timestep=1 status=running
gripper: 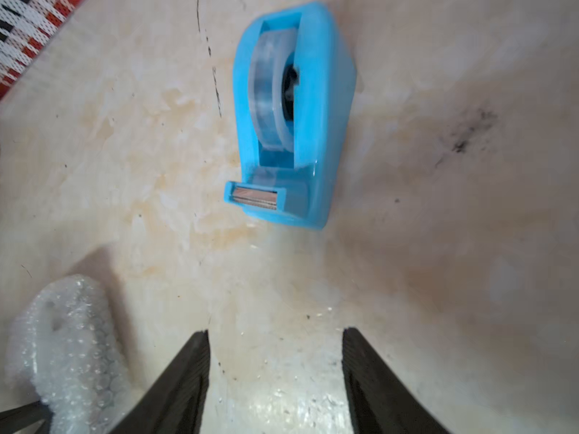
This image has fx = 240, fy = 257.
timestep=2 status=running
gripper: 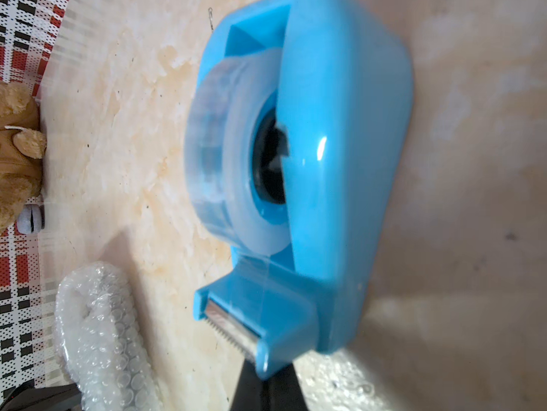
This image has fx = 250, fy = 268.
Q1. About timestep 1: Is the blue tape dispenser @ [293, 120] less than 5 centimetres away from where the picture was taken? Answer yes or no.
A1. No.

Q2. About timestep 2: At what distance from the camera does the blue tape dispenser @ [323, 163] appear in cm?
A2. Looks like 5.8 centimetres.

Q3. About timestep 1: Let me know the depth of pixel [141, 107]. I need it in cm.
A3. Approximately 23.4 centimetres.

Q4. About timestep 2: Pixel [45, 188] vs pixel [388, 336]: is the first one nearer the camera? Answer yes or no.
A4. No.

